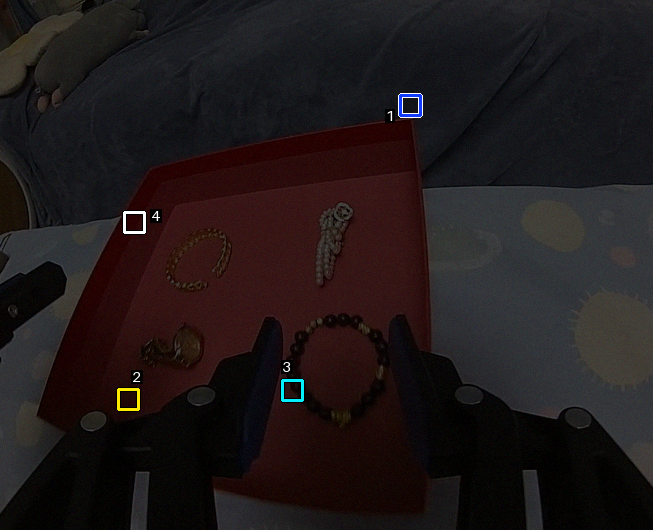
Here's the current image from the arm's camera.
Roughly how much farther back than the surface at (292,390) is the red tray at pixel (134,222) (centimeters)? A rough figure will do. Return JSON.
{"estimate_cm": 9}
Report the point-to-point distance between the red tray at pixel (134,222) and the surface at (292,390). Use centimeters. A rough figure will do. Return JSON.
{"estimate_cm": 20}
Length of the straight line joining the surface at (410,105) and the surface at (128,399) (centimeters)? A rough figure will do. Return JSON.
{"estimate_cm": 60}
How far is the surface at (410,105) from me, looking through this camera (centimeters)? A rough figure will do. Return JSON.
{"estimate_cm": 59}
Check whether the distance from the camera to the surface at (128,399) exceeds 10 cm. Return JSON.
{"estimate": true}
